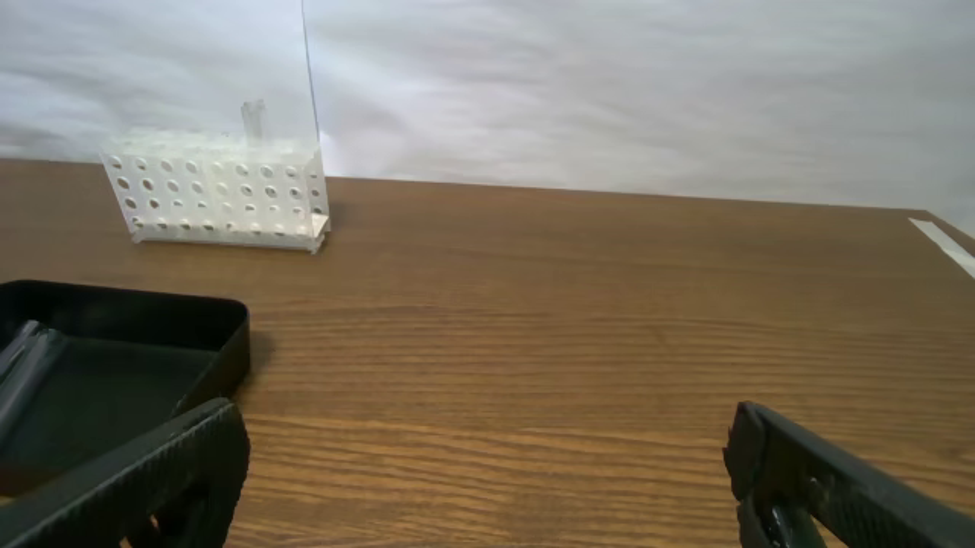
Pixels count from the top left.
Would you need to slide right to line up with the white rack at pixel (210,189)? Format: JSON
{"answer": false}
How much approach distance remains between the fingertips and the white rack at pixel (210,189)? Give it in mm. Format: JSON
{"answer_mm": 355}
